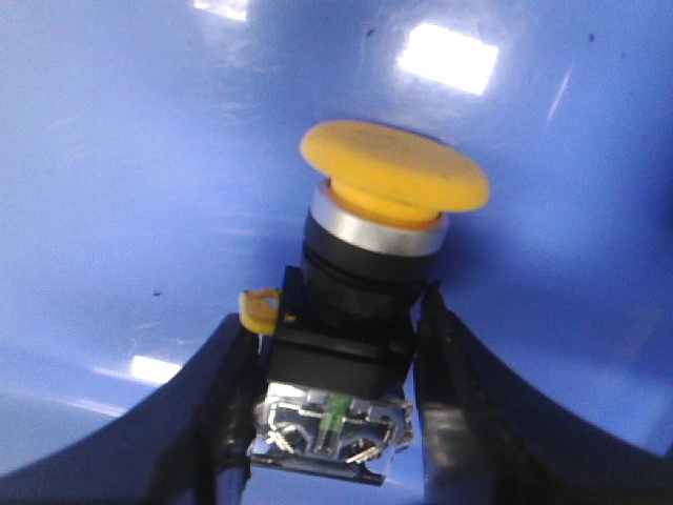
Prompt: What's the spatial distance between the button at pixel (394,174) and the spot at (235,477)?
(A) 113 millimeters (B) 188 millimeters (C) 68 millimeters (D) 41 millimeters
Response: (C) 68 millimeters

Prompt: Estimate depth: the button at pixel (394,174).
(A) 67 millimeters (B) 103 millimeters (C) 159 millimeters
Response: (B) 103 millimeters

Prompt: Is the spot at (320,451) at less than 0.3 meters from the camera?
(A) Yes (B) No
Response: (A) Yes

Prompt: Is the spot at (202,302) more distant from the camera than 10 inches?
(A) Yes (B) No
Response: (B) No

